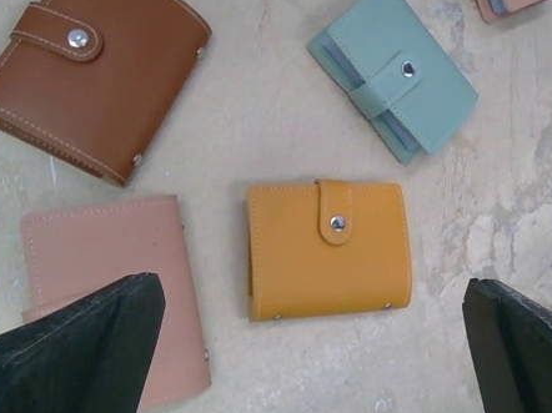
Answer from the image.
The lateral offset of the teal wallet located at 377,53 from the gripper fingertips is 31 millimeters right.
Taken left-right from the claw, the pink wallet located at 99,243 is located 111 millimeters left.
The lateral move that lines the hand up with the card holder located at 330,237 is 2 millimeters right.
